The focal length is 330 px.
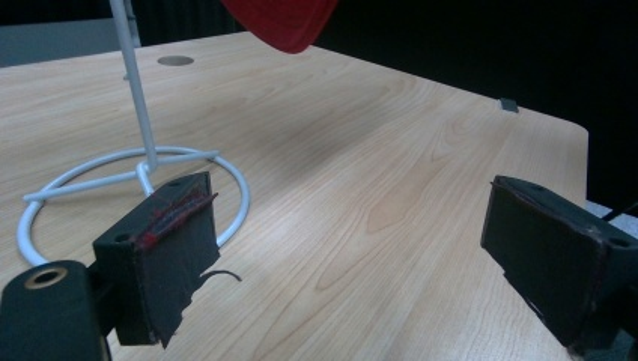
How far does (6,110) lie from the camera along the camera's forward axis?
30.6cm

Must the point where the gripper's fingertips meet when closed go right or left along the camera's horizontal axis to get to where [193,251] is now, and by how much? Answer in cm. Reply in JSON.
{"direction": "left", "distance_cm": 4.1}

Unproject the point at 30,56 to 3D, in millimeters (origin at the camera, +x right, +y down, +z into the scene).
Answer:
(-1193, -516, 1343)

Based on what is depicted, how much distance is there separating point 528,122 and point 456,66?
85.0cm

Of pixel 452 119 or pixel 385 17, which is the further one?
pixel 385 17

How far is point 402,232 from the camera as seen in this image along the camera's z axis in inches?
8.90

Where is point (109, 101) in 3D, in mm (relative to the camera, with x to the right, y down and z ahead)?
(-224, -85, 345)

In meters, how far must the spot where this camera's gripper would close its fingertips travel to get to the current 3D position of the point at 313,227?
0.111

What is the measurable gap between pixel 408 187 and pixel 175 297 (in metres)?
0.225

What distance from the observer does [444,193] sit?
0.269m

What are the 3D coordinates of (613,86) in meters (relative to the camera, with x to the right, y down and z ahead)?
(0.865, -0.279, 0.955)

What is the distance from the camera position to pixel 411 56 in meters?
1.250

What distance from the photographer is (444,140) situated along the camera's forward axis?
349 mm

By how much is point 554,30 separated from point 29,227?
4.149ft

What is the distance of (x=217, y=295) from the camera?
17.2 cm

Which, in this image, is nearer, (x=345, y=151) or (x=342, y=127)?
(x=345, y=151)

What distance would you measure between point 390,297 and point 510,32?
3.786 ft

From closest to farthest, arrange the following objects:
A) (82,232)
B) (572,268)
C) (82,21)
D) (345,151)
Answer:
(572,268) < (82,232) < (345,151) < (82,21)

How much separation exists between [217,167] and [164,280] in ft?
0.665

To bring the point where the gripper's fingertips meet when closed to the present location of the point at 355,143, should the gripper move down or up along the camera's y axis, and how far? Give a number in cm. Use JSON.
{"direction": "up", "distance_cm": 4.4}

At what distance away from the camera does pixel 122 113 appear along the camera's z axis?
0.325 m

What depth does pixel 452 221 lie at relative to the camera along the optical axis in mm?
241

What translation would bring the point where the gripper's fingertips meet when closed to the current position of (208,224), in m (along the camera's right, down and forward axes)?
(-0.040, 0.005, -0.024)

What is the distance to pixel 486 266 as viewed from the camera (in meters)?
0.207

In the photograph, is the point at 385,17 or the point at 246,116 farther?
the point at 385,17

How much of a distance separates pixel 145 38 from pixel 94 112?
2119mm

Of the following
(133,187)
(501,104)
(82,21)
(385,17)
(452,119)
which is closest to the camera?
(133,187)
